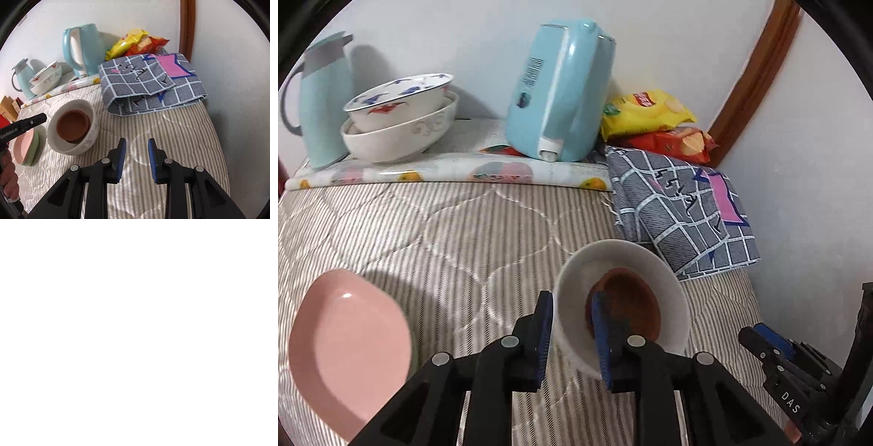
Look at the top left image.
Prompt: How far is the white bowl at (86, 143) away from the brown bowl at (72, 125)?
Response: They're about 6.5cm apart.

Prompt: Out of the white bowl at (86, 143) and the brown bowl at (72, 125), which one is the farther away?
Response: The farther one is the brown bowl.

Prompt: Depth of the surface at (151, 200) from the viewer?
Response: About 13.2cm from the camera.

